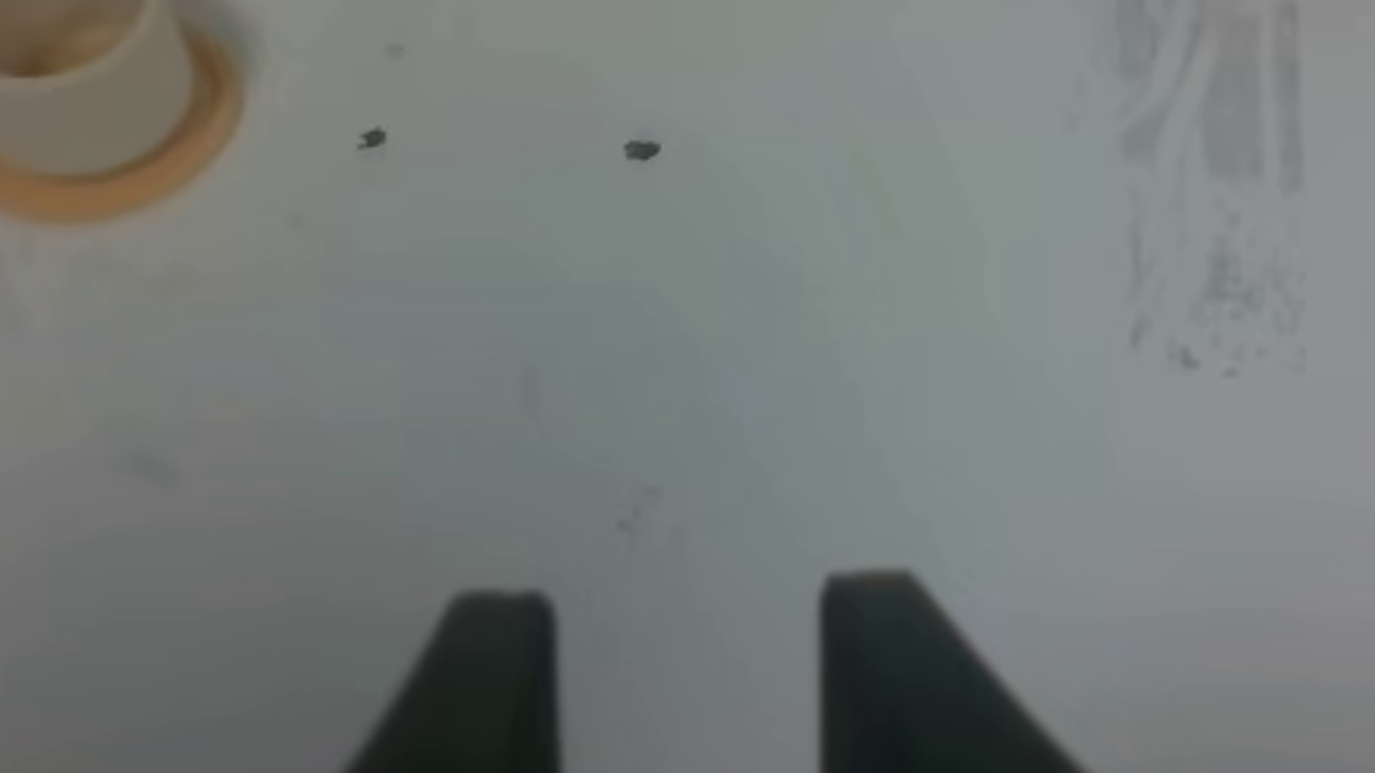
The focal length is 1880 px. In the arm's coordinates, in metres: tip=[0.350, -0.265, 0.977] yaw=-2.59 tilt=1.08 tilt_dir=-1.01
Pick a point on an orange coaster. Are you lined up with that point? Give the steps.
Orange coaster: pixel (51, 201)
Where the gripper would land if lowered vertically: below the image
Gap right in the image ≈ -0.128 m
Gap up in the image ≈ 0.212 m
Image right, in the arm's axes = (cos(yaw), sin(yaw)) = (cos(-2.59), sin(-2.59)) = (-0.852, -0.524)
Image up, in the arm's axes = (-sin(yaw), cos(yaw)) = (0.524, -0.852)
Move = gap right × image right + gap up × image up = -0.128 × (-0.852, -0.524) + 0.212 × (0.524, -0.852) = (0.220, -0.114) m
New position = tip + move = (0.350, -0.265) + (0.220, -0.114) = (0.570, -0.379) m
Length of the move = √(0.220² + (-0.114)²) = 0.248 m
Lined up (within 0.02 m)? 0.248 ≥ 0.02, so no
